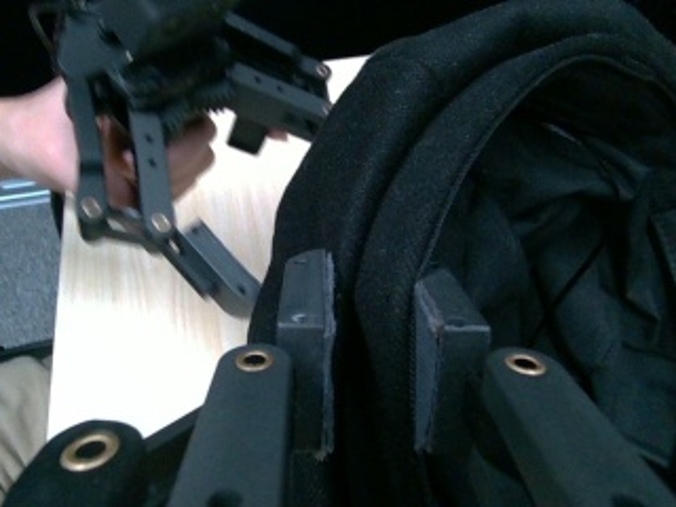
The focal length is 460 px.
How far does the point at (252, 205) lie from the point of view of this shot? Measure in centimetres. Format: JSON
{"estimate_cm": 36.7}

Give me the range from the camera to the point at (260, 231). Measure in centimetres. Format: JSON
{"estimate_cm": 35.3}

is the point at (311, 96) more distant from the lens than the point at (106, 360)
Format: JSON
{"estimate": false}

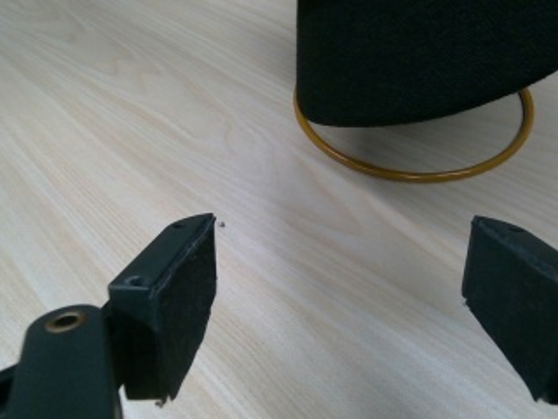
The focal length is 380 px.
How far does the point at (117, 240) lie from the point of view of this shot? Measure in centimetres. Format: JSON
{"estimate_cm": 21.2}

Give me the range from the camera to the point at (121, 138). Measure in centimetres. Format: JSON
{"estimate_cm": 26.3}

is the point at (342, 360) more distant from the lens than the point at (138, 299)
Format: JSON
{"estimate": true}

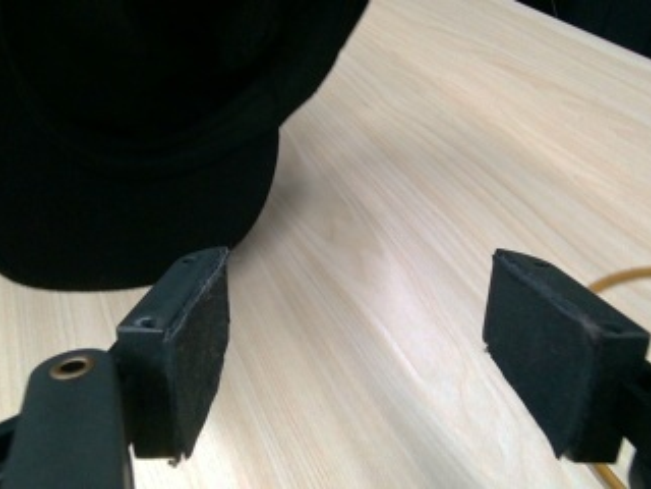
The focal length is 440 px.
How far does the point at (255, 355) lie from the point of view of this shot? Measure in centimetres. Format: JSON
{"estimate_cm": 25.9}

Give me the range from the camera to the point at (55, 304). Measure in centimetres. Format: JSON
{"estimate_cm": 29.1}

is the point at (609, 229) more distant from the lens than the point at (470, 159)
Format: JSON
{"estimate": false}

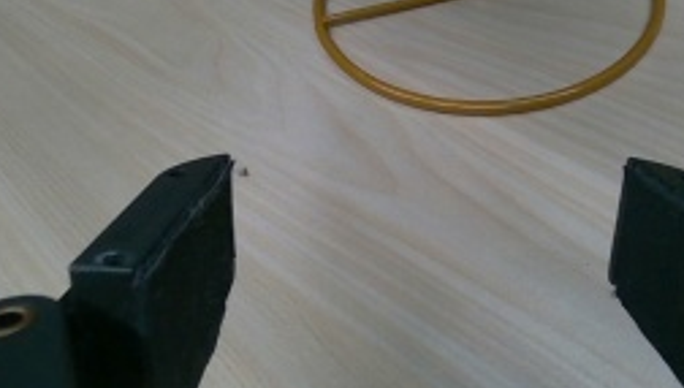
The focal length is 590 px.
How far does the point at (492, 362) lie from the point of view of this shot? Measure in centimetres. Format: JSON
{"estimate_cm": 17.3}

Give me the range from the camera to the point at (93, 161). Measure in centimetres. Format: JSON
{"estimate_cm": 24.5}

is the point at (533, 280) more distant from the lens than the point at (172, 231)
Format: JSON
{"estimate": true}

